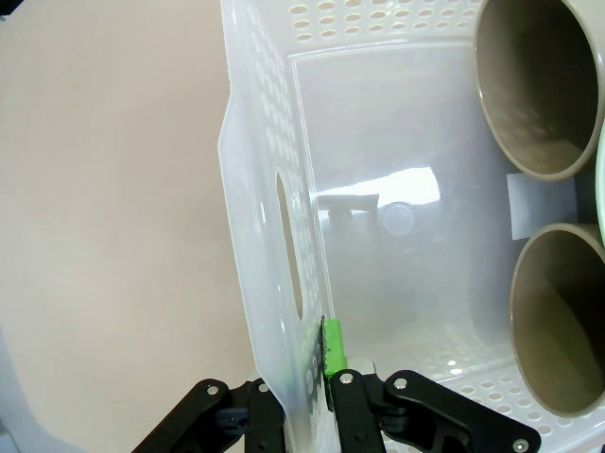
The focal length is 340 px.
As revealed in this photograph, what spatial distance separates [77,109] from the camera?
242 mm

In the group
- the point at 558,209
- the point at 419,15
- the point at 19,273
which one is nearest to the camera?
the point at 419,15

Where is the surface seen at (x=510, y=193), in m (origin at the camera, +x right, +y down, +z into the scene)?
(0.122, -0.022, 0.174)

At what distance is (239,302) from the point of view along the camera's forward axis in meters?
0.222

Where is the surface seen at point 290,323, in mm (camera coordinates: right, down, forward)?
(-4, 30, 107)

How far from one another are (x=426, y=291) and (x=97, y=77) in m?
0.300

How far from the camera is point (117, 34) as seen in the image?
8.93 inches

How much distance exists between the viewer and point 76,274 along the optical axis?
0.257 m

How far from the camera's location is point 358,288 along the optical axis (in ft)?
0.630

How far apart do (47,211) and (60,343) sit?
13.4 centimetres

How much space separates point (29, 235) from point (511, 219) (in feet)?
1.351

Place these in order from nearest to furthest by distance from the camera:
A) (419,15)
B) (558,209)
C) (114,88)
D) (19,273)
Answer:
(419,15) → (558,209) → (114,88) → (19,273)

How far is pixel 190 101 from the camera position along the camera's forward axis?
218mm

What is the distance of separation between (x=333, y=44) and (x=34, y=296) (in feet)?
1.191

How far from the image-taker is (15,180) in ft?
0.892

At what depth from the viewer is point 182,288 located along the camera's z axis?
9.13 inches

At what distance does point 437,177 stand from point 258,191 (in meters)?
0.124

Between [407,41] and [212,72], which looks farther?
[212,72]

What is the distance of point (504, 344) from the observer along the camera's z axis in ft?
0.600

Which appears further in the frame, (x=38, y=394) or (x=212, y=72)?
(x=38, y=394)

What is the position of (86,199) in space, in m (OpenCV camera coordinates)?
(-0.180, -0.027, 0.247)

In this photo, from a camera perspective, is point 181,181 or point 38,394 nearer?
point 181,181

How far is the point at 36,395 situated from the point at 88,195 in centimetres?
29.4
